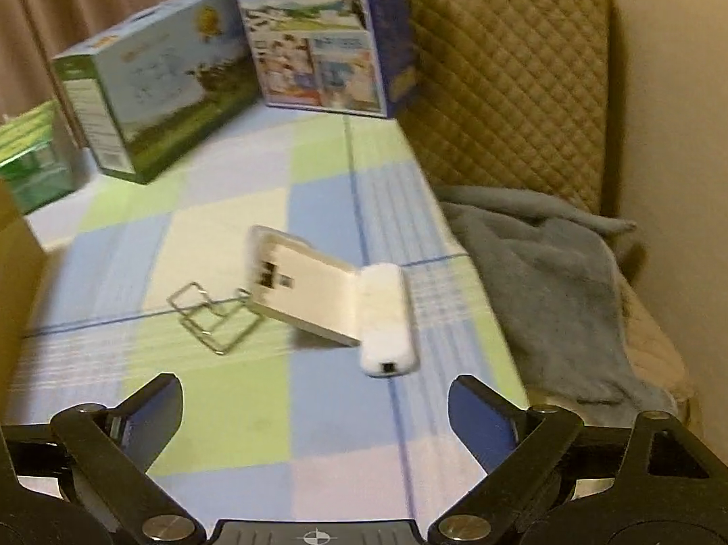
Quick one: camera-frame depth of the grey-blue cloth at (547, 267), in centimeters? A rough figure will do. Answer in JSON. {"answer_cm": 71}
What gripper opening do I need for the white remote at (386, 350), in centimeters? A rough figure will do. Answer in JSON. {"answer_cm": 4}
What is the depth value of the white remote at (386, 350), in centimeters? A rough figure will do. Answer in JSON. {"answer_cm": 36}
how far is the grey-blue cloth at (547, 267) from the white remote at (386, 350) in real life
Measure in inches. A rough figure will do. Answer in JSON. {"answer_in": 18}
